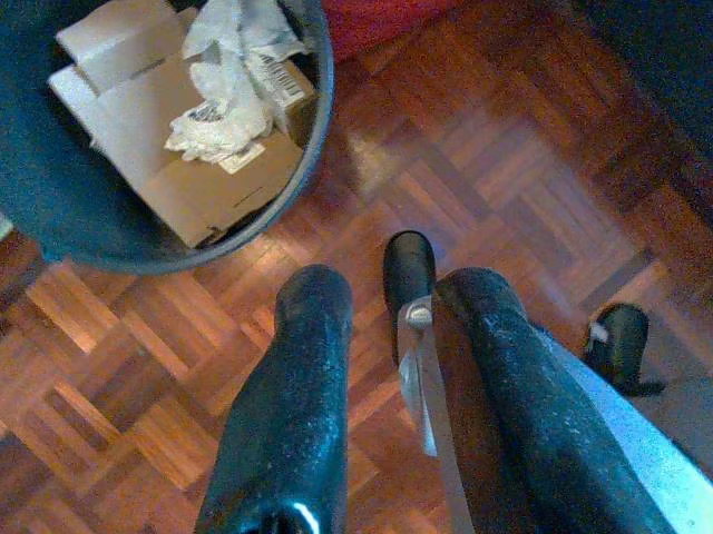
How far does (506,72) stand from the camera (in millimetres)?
590

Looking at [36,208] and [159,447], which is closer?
[36,208]

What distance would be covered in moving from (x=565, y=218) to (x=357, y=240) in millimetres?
287

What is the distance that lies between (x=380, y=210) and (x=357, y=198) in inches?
1.41

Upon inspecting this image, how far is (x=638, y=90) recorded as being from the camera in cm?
58.9

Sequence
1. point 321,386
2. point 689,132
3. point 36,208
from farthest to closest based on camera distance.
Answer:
point 689,132
point 36,208
point 321,386

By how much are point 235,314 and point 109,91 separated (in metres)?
0.313

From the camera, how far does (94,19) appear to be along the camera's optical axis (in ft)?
1.322

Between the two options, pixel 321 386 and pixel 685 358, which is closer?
pixel 321 386

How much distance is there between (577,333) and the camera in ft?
2.048

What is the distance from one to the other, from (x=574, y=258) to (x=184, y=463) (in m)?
0.623

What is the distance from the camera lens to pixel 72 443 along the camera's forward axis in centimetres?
64.0

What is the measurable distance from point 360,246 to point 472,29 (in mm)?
323

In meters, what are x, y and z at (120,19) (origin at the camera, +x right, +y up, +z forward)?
(-0.219, 0.230, 0.410)

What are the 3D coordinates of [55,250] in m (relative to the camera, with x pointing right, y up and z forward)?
(-0.241, 0.013, 0.354)

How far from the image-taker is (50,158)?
40.6 cm

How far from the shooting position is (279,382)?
0.063 metres

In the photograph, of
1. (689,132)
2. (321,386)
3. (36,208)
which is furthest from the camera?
(689,132)

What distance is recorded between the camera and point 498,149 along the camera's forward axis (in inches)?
23.63

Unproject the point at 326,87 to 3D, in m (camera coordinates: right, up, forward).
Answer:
(-0.024, 0.139, 0.345)

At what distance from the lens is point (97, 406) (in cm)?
63.5

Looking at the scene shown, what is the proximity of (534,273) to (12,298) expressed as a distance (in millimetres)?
729
